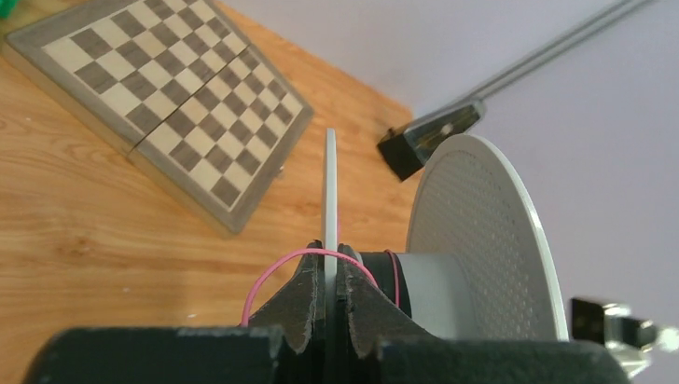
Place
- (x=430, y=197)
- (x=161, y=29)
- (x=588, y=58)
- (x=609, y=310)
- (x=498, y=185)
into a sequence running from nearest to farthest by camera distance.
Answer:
(x=498, y=185) < (x=430, y=197) < (x=609, y=310) < (x=161, y=29) < (x=588, y=58)

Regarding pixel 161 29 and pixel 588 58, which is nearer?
pixel 161 29

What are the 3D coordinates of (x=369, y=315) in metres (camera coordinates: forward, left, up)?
(0.084, -0.006, -0.026)

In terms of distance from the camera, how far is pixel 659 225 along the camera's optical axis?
2.245 feet

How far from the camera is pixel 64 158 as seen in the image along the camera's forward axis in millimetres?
384

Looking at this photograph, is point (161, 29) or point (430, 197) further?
point (161, 29)

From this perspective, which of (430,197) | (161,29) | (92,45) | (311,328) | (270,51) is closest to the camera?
(311,328)

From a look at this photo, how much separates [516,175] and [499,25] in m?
0.77

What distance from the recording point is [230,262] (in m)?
0.47

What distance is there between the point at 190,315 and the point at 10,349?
0.485ft

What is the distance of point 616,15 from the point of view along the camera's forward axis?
2.584ft

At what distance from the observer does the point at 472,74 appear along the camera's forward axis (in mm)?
920

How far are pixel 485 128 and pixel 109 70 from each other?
0.78m

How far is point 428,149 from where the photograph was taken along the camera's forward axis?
786mm

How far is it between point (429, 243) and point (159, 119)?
353mm

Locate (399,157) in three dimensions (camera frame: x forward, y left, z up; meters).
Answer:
(0.805, -0.119, 0.067)

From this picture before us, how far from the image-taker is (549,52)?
86.2 centimetres

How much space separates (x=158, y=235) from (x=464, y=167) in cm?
34.6

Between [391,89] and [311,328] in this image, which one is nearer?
[311,328]

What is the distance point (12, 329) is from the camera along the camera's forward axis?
303 mm

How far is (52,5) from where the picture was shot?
43.8 cm

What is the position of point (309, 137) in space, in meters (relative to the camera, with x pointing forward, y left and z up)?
(0.671, 0.050, 0.090)

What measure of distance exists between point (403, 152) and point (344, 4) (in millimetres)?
287
